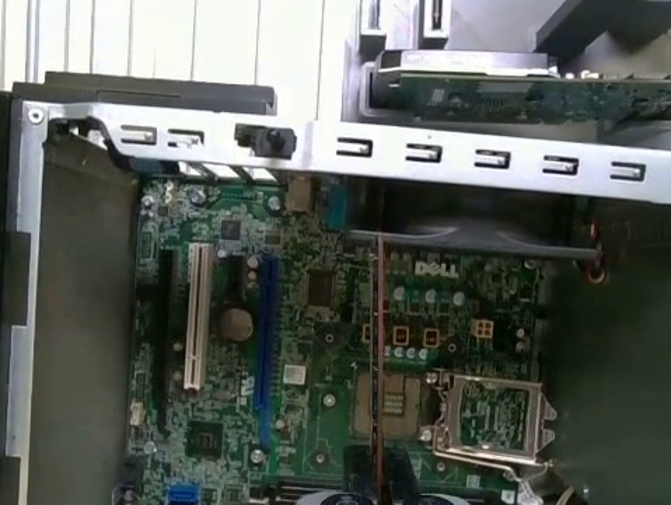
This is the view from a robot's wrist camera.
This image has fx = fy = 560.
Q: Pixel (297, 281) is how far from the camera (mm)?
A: 337 millimetres.
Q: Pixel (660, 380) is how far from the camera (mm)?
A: 218 millimetres.
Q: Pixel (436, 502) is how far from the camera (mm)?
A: 117 millimetres.
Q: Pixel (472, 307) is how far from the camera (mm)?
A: 333 millimetres.
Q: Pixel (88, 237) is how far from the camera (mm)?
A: 280 millimetres.
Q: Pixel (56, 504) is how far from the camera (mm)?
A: 258 millimetres.
